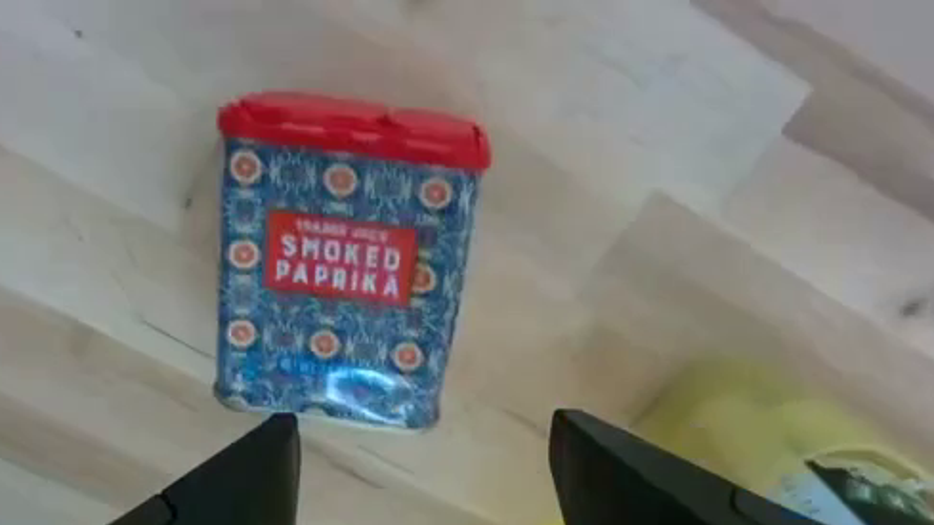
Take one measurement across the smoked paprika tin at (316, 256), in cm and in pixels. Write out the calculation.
Physical span ≈ 6.1 cm
Edges: (221, 245), (462, 274)
Span in pixels = √((462 − 221)² + (274 − 245)²) = 243 px
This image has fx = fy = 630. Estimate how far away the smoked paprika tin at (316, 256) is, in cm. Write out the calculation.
Distance from the camera = focal length × physical span ÷ span in pixels = 630 × 6.1 ÷ 243 = 15.8 cm
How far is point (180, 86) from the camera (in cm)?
18.3
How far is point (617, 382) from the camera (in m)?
0.214
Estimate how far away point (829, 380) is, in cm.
20.9
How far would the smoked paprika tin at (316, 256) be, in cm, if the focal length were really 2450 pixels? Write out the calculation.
Distance from the camera = focal length × physical span ÷ span in pixels = 2450 × 6.1 ÷ 243 = 61.5 cm
